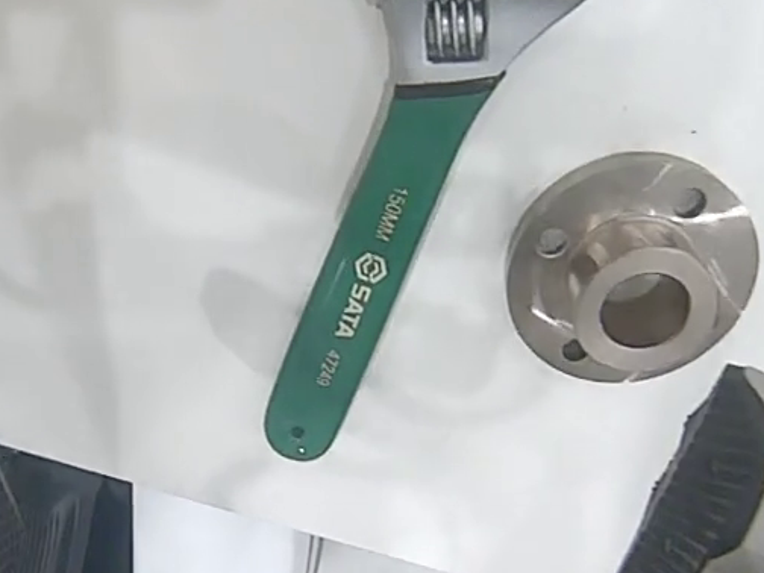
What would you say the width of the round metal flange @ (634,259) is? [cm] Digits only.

5.7

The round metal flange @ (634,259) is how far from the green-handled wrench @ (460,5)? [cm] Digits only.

6.2

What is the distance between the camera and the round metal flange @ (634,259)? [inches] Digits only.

5.9

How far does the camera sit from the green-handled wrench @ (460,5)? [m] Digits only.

0.139

